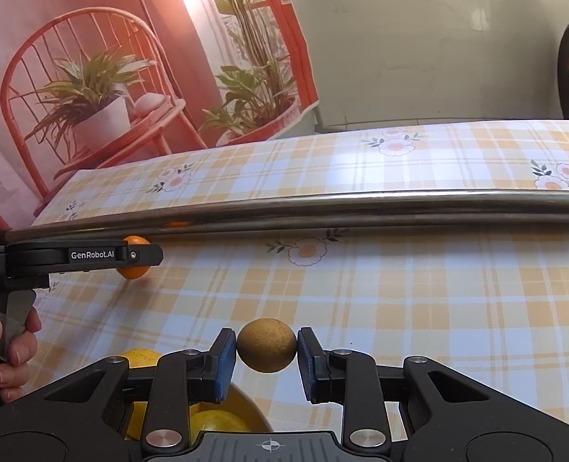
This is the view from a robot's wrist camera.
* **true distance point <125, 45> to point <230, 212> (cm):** 63.2
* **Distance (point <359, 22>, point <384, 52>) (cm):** 14.4
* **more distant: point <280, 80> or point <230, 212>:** point <280, 80>
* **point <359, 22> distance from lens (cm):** 105.6
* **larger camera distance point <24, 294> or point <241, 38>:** point <241, 38>
